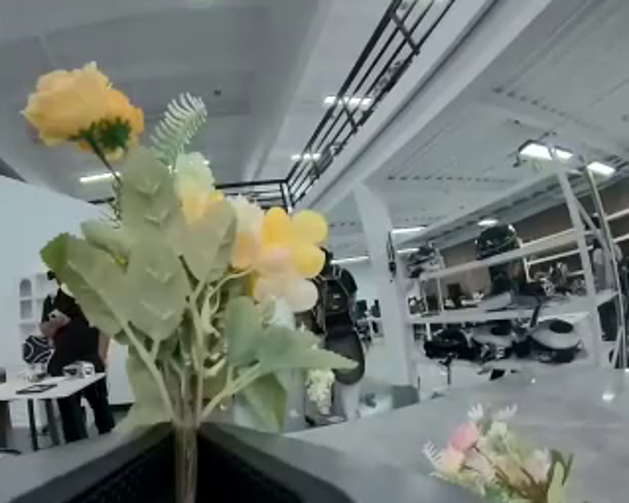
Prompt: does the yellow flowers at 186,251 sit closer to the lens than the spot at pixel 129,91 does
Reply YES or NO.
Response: YES.

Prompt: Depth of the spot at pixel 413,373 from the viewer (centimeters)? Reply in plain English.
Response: From where the picture was taken, the spot at pixel 413,373 is about 316.5 cm away.

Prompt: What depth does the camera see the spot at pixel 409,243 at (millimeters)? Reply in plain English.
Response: The z-distance from the camera to the spot at pixel 409,243 is 3340 mm.

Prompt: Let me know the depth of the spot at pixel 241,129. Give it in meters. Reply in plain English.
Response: The spot at pixel 241,129 lies at roughly 5.756 m from the camera.

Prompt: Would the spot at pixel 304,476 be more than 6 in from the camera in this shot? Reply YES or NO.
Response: NO.

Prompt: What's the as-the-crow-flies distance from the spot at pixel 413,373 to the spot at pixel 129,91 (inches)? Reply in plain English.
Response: Going straight from the spot at pixel 413,373 to the spot at pixel 129,91 covers 230.8 in.

